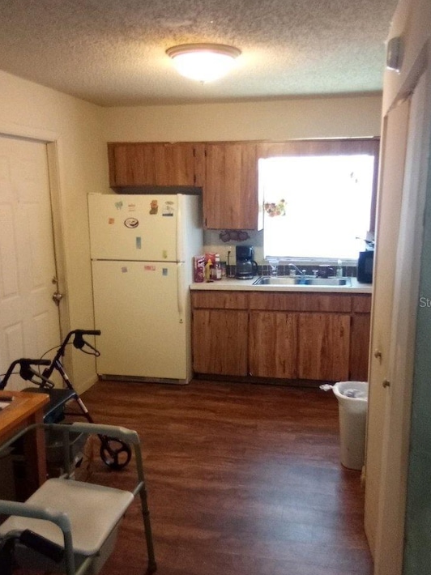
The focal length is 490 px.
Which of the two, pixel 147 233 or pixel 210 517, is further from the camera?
pixel 147 233

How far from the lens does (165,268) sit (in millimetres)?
4177

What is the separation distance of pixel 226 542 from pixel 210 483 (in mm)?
510

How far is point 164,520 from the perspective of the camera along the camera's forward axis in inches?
98.4

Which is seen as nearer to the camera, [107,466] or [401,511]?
[401,511]

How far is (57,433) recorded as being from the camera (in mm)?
2596

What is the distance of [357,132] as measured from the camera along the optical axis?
4.23 m

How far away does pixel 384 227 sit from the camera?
2.09 m

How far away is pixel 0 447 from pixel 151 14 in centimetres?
192

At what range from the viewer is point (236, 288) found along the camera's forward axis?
4235 millimetres

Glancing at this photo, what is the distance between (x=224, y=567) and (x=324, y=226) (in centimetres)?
312

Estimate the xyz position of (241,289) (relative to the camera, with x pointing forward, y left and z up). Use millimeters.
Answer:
(4223, -225, -19)

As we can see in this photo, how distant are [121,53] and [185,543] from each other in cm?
260

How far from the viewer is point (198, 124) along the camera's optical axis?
4472 mm

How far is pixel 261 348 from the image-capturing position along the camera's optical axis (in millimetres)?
4238

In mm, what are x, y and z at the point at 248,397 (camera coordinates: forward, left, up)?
(4094, -274, -915)

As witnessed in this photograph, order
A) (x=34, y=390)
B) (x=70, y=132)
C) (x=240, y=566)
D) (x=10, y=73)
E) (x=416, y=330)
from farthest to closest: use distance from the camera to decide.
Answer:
(x=70, y=132) → (x=10, y=73) → (x=34, y=390) → (x=240, y=566) → (x=416, y=330)

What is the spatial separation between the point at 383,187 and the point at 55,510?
5.91 ft

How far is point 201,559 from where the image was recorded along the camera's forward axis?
222 centimetres

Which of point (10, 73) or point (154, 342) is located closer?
point (10, 73)

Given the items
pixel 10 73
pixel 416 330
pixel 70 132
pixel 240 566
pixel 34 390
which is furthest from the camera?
pixel 70 132

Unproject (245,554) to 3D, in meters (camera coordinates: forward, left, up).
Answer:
(2.25, -0.14, -1.23)

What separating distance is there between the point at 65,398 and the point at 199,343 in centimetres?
193
